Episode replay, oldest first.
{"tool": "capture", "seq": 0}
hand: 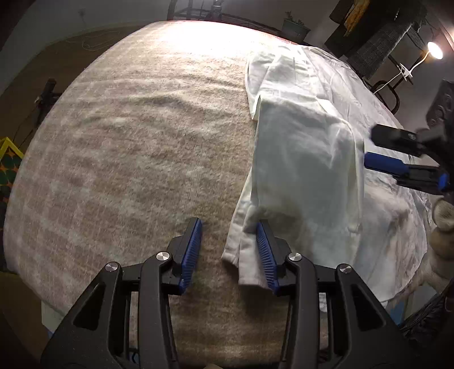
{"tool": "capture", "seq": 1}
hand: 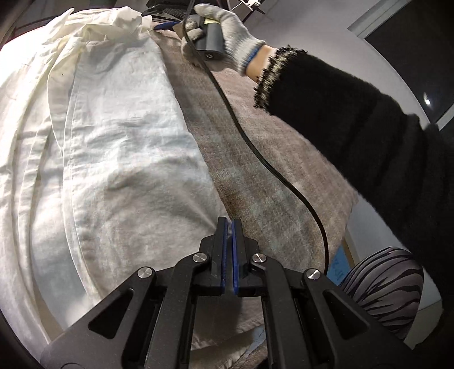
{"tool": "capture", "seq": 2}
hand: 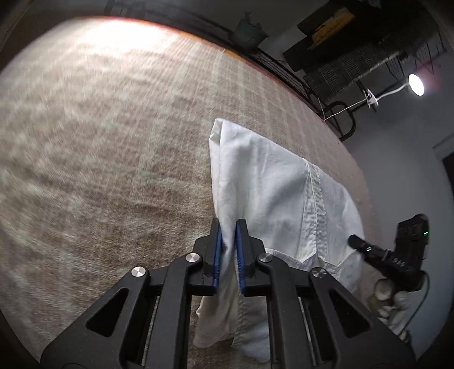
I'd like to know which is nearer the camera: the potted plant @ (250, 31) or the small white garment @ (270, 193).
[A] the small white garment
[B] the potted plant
[A]
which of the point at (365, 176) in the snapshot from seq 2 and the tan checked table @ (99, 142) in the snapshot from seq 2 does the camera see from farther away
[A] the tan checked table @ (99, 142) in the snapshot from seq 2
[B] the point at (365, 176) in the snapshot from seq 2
[B]
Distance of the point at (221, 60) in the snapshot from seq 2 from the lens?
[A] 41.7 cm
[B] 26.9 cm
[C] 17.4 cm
[B]
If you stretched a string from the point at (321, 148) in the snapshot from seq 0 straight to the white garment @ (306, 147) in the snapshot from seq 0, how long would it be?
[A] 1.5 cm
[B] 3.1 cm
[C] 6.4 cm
[A]
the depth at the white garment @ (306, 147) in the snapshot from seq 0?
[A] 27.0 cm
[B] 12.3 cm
[B]
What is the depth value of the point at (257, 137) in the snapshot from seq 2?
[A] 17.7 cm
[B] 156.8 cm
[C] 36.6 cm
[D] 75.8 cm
[A]
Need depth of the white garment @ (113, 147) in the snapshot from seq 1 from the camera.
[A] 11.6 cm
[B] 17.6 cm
[A]
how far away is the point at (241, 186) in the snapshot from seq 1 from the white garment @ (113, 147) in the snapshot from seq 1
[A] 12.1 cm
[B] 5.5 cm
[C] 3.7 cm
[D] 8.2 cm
[A]
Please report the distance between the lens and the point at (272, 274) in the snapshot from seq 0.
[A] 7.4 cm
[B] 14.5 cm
[A]
